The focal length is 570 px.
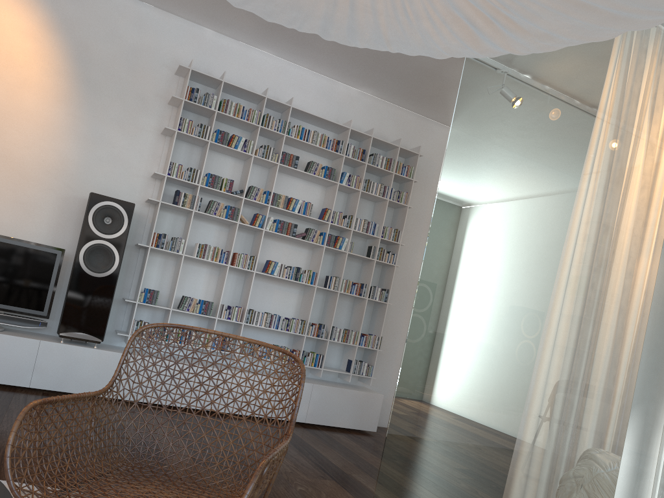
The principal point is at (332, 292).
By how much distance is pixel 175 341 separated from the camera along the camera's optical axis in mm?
2143

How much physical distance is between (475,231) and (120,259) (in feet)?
8.27

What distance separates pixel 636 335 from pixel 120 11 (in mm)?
4020

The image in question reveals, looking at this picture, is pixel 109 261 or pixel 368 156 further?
pixel 368 156

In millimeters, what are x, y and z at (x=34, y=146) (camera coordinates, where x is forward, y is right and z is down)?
(3887, -2015, -985)

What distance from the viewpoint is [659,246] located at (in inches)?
61.1

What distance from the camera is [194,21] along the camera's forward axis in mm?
4257

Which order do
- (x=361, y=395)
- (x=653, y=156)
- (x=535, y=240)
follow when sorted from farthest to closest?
(x=361, y=395), (x=535, y=240), (x=653, y=156)

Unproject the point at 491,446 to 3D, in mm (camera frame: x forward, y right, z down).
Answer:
(1958, 546, 527)

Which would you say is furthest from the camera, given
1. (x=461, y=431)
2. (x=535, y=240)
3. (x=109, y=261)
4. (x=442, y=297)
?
(x=109, y=261)

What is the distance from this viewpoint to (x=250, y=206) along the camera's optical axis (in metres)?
4.52

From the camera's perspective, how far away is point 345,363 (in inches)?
190

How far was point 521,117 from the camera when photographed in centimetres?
219

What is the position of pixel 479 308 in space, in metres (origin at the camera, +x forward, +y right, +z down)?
(2.17, 0.56, 0.06)

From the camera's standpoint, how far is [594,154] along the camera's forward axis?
1.82m

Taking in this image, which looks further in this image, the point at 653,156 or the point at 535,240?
the point at 535,240

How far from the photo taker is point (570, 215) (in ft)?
6.10

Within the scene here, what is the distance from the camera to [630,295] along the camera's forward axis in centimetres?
160

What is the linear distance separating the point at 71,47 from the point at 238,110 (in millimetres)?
1198

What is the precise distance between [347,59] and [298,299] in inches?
74.8

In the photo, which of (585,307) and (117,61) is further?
(117,61)

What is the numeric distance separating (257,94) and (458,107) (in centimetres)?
214

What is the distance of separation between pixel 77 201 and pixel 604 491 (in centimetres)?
371
